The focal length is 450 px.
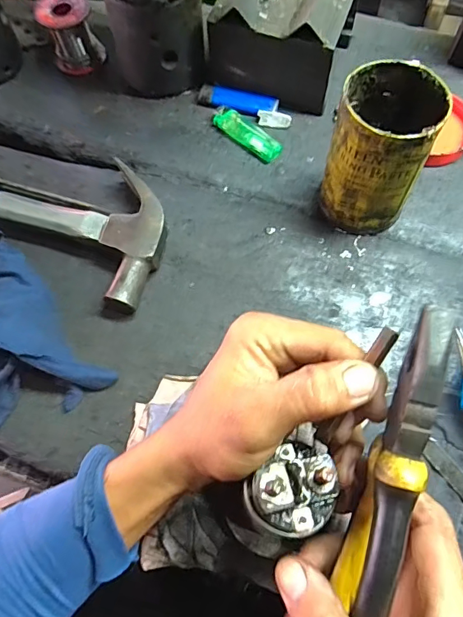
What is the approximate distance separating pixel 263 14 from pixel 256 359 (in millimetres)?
347

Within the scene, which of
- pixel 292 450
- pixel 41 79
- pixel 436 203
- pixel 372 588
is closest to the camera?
pixel 372 588

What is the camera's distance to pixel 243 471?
0.735 ft

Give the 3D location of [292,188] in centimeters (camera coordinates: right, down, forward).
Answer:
(5.8, -11.4, 42.7)

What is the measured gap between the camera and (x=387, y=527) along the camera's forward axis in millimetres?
191

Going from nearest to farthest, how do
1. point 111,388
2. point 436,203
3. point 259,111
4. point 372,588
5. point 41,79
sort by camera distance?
point 372,588 → point 111,388 → point 436,203 → point 259,111 → point 41,79

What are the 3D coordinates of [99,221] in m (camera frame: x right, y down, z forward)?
(-0.113, -0.075, 0.395)

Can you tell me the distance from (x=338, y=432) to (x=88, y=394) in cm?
21.2

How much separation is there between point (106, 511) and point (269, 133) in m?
0.370

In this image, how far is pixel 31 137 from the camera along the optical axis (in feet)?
1.587

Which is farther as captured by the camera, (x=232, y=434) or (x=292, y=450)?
(x=292, y=450)

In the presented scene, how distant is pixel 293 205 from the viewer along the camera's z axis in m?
0.419

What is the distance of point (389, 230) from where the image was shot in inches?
15.88

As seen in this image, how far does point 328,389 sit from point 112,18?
41.4 centimetres

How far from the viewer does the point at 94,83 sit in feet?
1.622

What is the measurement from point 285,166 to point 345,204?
8.7 centimetres

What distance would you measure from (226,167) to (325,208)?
0.351 ft

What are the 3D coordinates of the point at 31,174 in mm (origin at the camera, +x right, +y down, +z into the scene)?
(-193, -130, 449)

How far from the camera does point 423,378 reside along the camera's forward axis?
0.609 feet

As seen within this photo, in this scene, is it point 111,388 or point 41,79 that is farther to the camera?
point 41,79

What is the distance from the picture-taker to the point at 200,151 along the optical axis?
0.447 meters

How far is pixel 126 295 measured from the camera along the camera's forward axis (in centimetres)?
36.8

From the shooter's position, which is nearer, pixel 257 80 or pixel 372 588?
pixel 372 588
